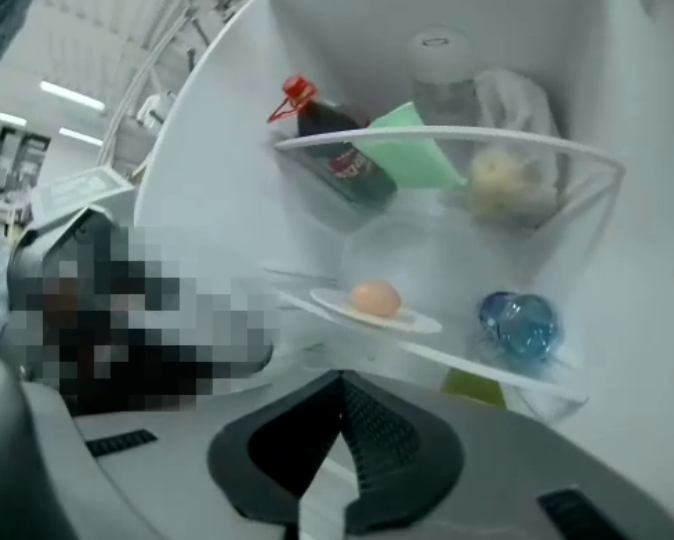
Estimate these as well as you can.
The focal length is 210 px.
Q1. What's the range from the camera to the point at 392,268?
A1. It's 18.0 inches away.

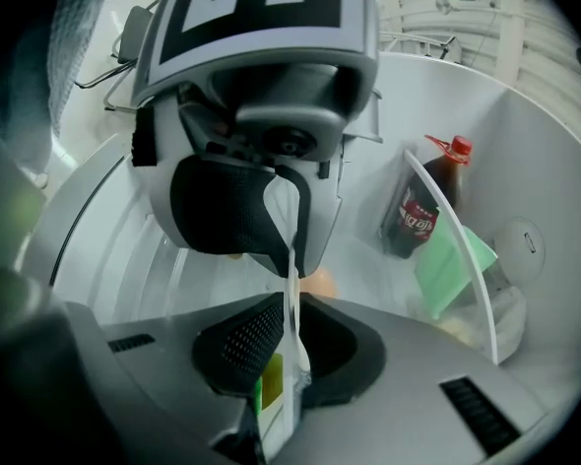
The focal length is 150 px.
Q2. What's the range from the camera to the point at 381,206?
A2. It's 12.4 inches away.

